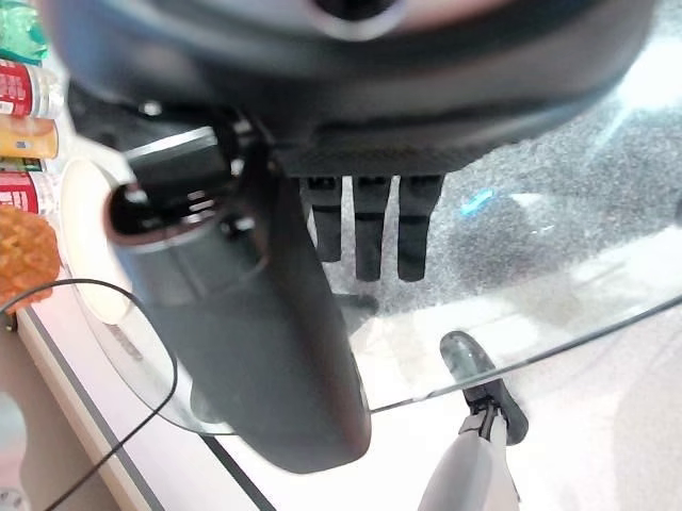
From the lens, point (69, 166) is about 0.330 m away.
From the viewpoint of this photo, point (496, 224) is 0.522 m away.
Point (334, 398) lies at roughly 0.072 m from the camera.
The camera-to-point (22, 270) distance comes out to 0.234 m.
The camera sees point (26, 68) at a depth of 0.352 m.
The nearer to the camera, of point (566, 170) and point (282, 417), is point (282, 417).
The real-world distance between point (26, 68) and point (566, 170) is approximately 0.702 m.
